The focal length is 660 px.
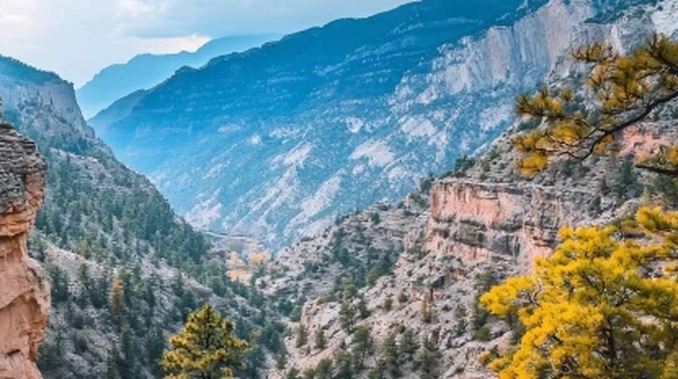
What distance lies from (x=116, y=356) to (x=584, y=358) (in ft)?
194

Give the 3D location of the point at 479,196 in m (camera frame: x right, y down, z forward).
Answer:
(16.21, 1.19, 83.91)

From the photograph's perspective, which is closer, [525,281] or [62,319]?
[525,281]

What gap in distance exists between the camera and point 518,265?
75.3m

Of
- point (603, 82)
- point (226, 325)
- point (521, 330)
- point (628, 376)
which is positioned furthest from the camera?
point (521, 330)

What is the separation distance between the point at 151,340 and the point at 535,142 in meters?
72.5

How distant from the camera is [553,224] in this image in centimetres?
7456

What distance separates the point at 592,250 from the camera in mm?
12712

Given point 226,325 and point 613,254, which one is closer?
point 613,254

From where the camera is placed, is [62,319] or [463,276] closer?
[62,319]

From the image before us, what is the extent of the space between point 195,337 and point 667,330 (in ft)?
34.8

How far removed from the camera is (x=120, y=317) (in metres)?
73.4

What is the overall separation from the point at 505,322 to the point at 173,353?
4797 cm

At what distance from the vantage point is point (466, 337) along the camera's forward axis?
6175 cm

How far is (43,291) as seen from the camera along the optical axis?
1161 inches

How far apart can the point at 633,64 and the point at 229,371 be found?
42.1 ft

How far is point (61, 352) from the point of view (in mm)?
58045

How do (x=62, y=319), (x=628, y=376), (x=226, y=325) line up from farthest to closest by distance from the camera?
(x=62, y=319), (x=226, y=325), (x=628, y=376)

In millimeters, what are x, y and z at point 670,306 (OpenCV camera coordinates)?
(5760, 2142, 12885)

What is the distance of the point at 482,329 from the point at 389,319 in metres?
15.2

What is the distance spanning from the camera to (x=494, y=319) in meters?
62.8

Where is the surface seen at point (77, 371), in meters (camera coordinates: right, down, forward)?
(-24.54, 17.14, 58.08)

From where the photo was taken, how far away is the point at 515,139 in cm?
817
